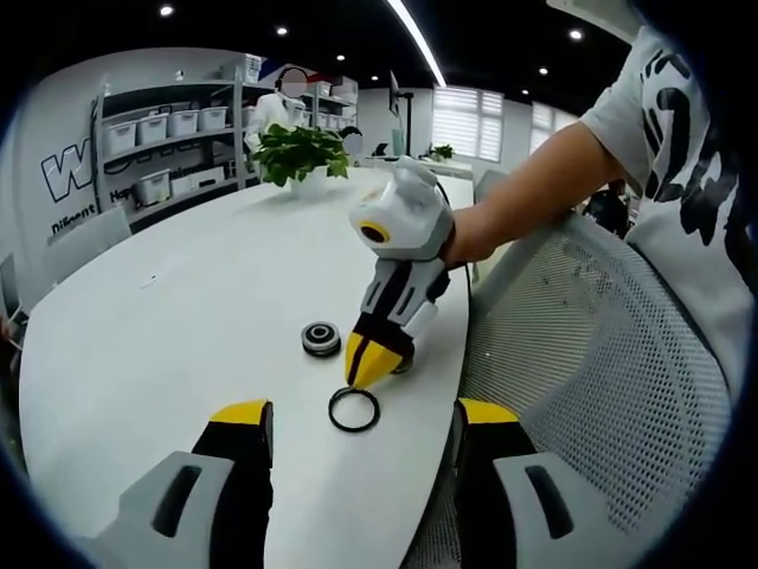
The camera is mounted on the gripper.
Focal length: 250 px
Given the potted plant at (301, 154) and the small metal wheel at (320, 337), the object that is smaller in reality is the small metal wheel.
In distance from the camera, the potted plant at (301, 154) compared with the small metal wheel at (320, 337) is farther.
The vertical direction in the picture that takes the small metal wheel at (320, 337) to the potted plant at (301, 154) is up.
